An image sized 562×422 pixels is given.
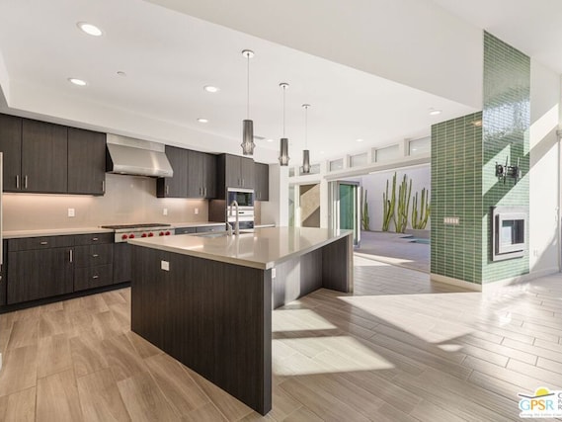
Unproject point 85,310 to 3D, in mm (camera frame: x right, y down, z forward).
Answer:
(-2249, 1151, 3295)

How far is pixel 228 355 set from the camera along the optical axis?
179cm

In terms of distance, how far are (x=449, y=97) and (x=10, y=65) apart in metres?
4.89

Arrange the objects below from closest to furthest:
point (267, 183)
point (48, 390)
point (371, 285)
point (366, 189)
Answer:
point (48, 390)
point (371, 285)
point (267, 183)
point (366, 189)

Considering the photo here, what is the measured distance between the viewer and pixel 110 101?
3.87m

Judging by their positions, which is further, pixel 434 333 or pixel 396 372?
pixel 434 333

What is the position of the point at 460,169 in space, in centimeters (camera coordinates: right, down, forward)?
(269, -62, 402)

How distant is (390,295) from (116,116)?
4630 millimetres

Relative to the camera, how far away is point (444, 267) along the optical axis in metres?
4.24

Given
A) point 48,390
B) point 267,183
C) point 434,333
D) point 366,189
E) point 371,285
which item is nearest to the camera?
point 48,390

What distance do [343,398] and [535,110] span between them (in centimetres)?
558

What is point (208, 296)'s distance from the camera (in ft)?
6.27

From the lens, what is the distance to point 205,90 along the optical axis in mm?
3459

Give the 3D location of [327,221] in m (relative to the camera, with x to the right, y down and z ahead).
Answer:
(1.32, 0.31, 7.76)

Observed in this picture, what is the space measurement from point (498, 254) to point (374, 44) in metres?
3.41

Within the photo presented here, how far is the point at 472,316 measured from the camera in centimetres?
291

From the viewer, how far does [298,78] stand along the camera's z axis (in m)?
3.03

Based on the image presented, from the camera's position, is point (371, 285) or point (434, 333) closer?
point (434, 333)

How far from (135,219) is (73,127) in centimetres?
164

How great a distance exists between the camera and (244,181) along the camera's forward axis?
604cm

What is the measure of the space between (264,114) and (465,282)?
153 inches

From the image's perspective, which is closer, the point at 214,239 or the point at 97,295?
the point at 214,239

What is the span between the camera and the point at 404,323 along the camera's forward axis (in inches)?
108
